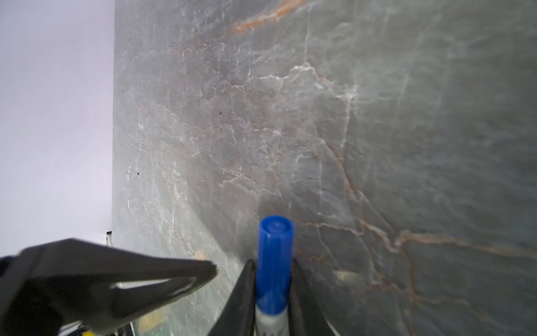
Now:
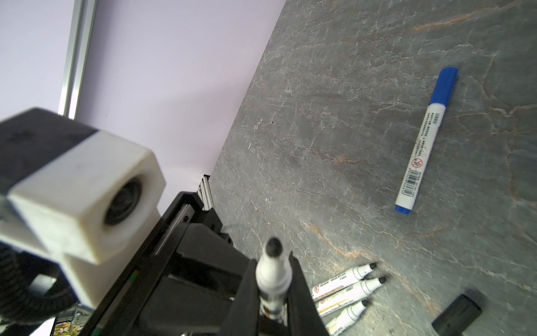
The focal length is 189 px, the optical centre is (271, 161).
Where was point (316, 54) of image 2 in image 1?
[152, 68]
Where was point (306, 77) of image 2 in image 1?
[150, 107]
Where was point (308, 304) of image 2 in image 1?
on the gripper
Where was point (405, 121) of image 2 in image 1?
[254, 213]
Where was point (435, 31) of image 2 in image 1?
[261, 34]
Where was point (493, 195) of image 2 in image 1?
out of view
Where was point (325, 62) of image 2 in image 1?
[161, 83]
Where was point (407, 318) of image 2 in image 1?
out of view
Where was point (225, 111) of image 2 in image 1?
[95, 152]
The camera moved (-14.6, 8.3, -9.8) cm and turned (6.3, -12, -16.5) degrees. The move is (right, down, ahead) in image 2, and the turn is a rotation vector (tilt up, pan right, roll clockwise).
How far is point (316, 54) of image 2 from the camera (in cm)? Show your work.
In image 1: (152, 68)
Lens distortion: small, but non-square pixels can throw off triangulation
Depth by eye ≈ 35.7 cm
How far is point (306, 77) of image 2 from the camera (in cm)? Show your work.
In image 1: (150, 107)
Lens distortion: small
Corrected for the turn = (150, 107) rotated by (-6.3, 12, 16.5) degrees = (216, 110)
Parallax in x = 216 - 306 = -90 px
Pixels from centre = 216 - 271 = -55 px
Depth = (focal length * move right - pixels from centre * move ahead) / parallax = (189 * (-14.6) - (-55) * (-9.8)) / (-90) = (-2759.4 - 539) / (-90) = -3298.4 / (-90) = 36.6 cm
